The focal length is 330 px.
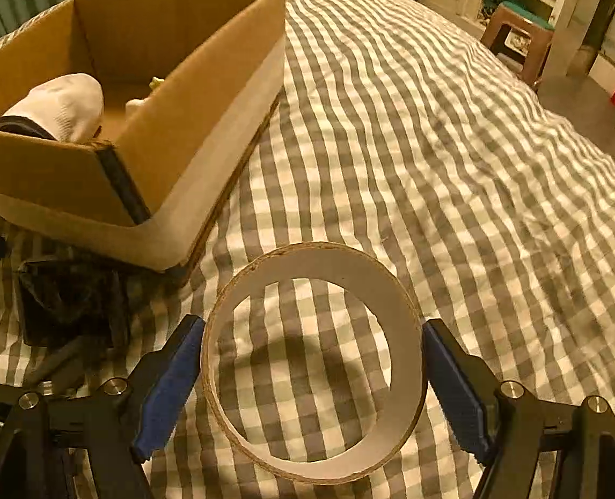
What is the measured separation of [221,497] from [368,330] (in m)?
0.120

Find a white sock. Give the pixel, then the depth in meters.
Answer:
[63, 105], 0.172 meters

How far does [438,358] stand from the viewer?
0.298 feet

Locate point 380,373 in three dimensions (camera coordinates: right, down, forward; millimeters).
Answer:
(37, 64, 159)

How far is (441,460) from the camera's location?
0.451 ft

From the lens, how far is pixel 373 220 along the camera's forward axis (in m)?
0.221

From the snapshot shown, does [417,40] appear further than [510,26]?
No

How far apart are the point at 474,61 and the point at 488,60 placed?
0.156ft

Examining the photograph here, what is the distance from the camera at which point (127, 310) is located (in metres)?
0.173

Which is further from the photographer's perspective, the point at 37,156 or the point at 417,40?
the point at 417,40

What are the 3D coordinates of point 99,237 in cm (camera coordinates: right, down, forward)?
(-10.2, -0.5, 13.9)

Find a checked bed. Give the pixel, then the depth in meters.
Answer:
(422, 140), 0.247 meters

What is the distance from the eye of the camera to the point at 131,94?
0.260m

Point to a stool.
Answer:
(513, 32)

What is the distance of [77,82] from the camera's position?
0.183m

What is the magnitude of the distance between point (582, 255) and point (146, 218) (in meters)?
0.247

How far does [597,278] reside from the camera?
0.150 metres

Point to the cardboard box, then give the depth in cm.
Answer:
(206,129), 14.8 cm

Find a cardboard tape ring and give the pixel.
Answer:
[400,317]

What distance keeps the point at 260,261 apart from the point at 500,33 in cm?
195.9

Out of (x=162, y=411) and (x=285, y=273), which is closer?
(x=162, y=411)

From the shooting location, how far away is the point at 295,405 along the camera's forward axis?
15.2 cm
